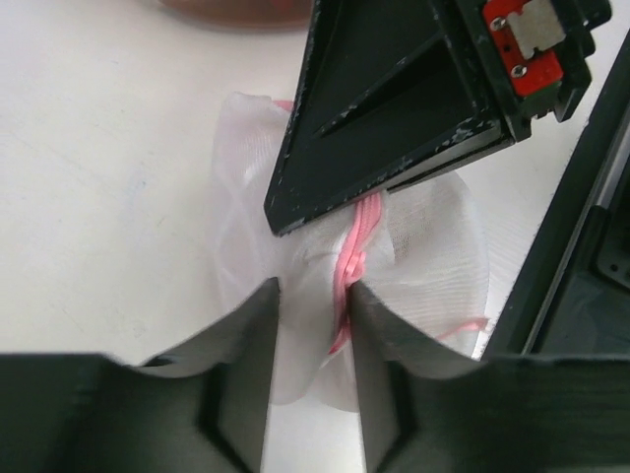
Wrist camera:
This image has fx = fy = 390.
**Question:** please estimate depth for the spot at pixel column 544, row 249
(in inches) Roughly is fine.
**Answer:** 13 inches

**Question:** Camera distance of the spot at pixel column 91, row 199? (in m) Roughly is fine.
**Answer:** 0.31 meters

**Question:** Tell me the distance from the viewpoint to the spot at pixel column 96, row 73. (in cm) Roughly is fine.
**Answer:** 34 centimeters

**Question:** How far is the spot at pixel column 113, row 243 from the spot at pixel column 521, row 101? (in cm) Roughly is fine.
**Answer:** 30 centimeters

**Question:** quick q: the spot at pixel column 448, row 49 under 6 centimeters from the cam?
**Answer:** no

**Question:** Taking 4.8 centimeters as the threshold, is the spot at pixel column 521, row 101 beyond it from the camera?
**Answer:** yes

